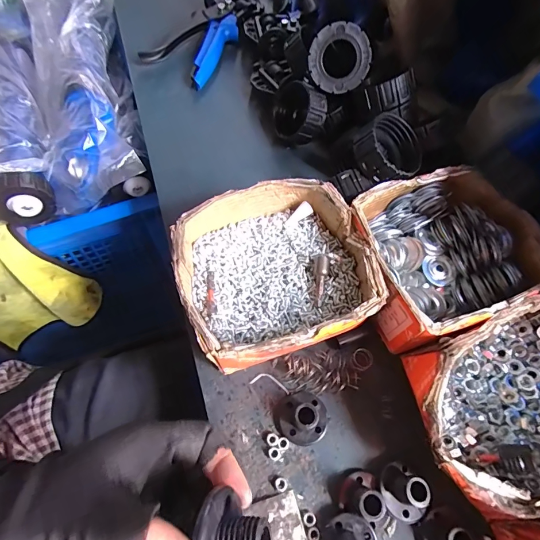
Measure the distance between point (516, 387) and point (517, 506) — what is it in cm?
10.7

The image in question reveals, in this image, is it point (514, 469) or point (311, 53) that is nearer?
point (514, 469)

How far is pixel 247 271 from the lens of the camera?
13.77 inches

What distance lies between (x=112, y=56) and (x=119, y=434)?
2.229ft

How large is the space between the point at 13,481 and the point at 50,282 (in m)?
0.393

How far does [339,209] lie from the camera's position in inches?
13.12

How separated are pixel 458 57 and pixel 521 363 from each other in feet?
1.563

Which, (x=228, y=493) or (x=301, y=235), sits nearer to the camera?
(x=228, y=493)

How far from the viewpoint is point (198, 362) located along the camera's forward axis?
0.336 m

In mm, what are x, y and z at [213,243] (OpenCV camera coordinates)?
(-56, -26, 356)

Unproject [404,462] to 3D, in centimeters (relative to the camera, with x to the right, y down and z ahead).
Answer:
(11.5, 16.4, 30.9)

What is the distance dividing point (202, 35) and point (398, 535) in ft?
2.113

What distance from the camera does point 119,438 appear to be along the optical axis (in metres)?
0.185

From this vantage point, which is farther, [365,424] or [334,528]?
[365,424]

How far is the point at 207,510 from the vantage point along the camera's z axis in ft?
0.509

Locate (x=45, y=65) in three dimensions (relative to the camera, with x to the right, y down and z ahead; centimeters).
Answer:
(-36.0, -32.8, 57.9)

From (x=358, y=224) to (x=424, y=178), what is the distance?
3.57 inches

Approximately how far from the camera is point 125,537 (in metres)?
0.136

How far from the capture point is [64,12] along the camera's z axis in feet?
1.971

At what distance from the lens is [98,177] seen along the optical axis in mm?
447

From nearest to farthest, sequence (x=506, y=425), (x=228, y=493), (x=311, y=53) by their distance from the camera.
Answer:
(x=228, y=493)
(x=506, y=425)
(x=311, y=53)

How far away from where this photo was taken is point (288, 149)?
0.467 metres

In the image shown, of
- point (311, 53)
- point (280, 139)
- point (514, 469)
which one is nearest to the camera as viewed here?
point (514, 469)
